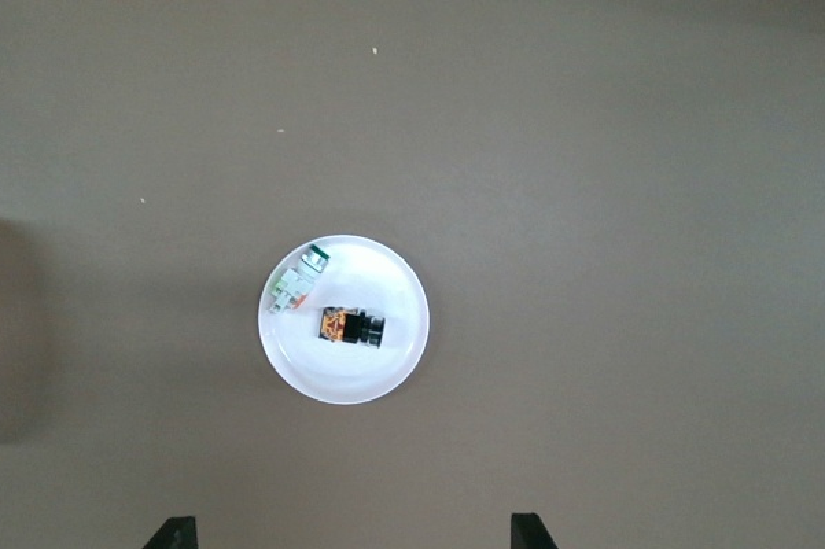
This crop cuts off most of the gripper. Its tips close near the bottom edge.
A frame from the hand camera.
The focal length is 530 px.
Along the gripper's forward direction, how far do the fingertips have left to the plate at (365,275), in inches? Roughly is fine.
17
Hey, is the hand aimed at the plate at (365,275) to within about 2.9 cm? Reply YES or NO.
NO
